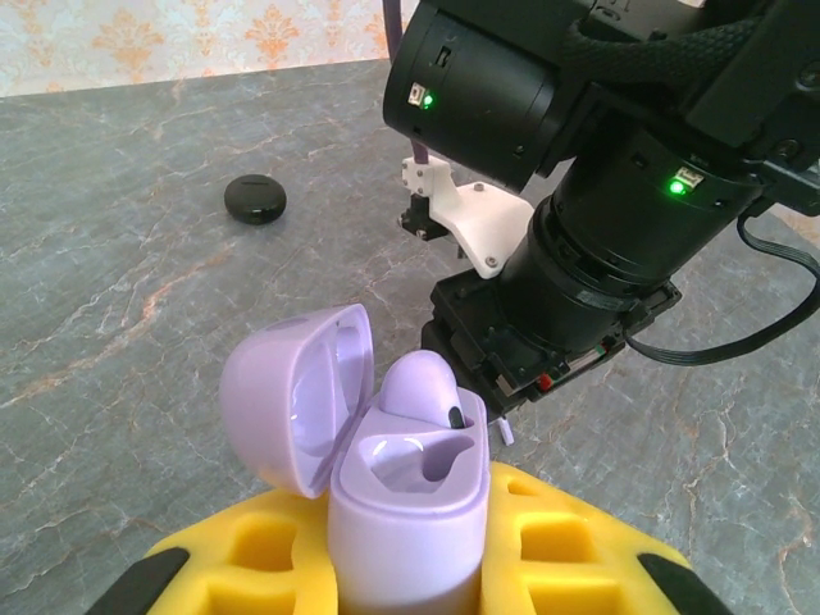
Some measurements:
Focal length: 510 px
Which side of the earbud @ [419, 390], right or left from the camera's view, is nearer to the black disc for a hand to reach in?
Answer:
Left.
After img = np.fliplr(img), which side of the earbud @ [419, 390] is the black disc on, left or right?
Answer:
Right.
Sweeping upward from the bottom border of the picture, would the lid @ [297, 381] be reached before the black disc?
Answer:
Yes.
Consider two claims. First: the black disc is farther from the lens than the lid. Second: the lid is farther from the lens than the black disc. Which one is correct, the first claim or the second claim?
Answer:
The first claim.
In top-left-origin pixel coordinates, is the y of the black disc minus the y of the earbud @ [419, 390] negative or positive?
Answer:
Negative.
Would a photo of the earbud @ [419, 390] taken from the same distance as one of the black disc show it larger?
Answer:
No.
